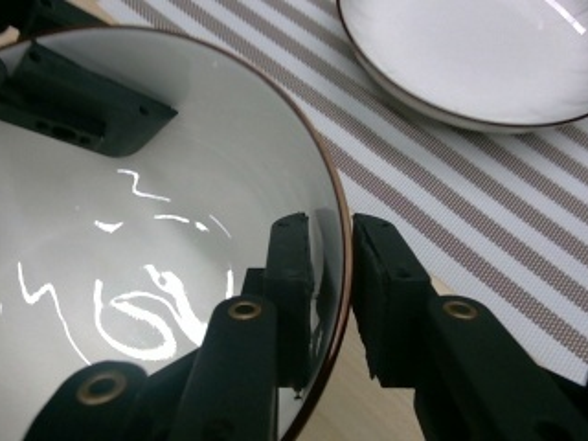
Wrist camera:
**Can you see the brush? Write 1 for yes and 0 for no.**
0

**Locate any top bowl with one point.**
(90, 230)

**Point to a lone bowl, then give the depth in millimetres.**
(495, 54), 258 millimeters

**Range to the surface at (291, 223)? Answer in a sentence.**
The photo places the surface at (291, 223) at a depth of 91 millimeters.

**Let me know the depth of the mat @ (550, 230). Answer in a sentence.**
The photo places the mat @ (550, 230) at a depth of 217 millimeters.

